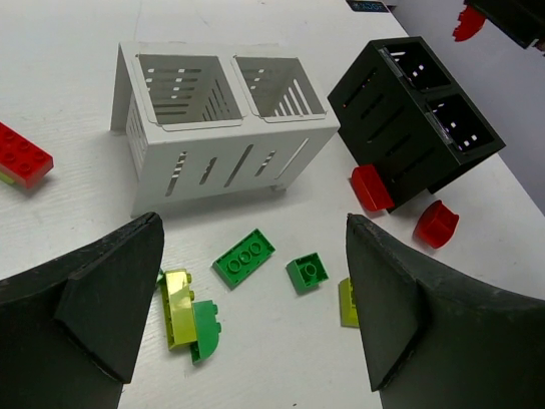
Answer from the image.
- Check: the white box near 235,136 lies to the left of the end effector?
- yes
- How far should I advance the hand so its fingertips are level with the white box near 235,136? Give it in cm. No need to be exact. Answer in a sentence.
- Looking down the gripper's axis, the fingertips are behind the white box near 235,136 by 16 centimeters.
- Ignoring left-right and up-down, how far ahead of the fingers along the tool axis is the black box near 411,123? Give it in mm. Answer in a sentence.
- The black box near 411,123 lies ahead of the gripper tips, along the gripper axis, by 266 millimeters.
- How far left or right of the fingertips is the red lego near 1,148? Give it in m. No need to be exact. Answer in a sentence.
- The lateral offset of the red lego near 1,148 from the gripper fingertips is 0.23 meters to the left.
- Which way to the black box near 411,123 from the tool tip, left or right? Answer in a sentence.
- In the photo, the black box near 411,123 is found to the right of the gripper.
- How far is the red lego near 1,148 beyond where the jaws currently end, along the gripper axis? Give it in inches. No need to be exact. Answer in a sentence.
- The approach depth from the fingertips to the red lego near 1,148 is about 6 inches.
